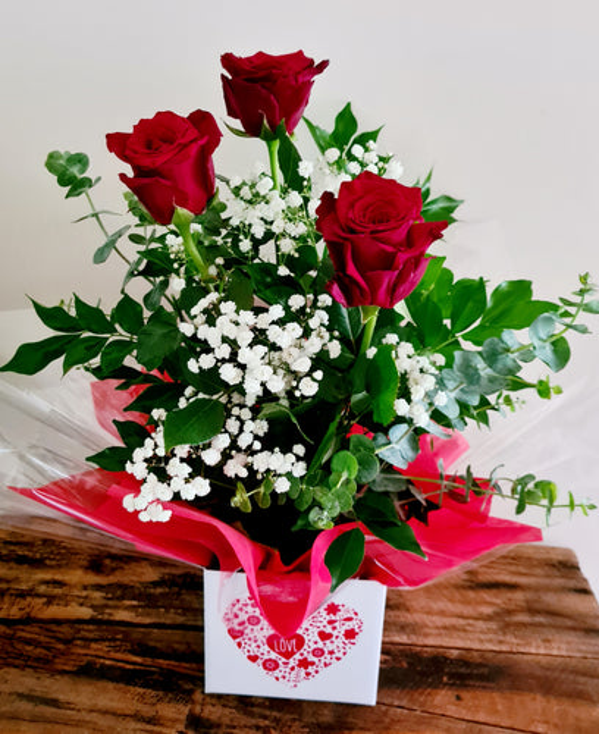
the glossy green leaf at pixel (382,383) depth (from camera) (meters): 0.675
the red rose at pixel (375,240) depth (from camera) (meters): 0.621
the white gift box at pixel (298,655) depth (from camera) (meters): 0.804
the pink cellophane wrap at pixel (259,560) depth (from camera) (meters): 0.751
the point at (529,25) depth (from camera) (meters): 0.973
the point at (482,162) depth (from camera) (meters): 1.030
